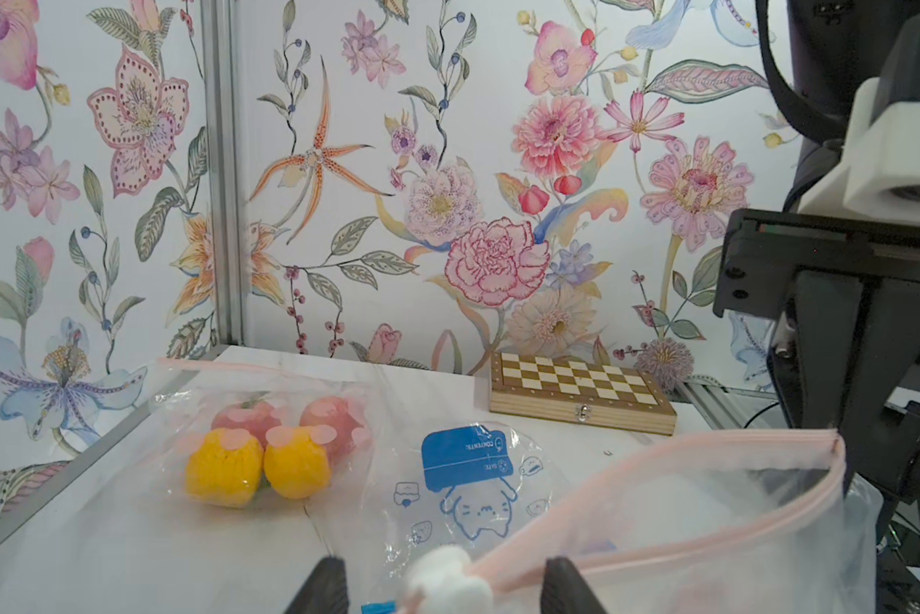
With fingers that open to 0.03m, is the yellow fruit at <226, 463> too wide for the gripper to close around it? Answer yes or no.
yes
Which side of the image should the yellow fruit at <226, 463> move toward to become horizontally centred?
right
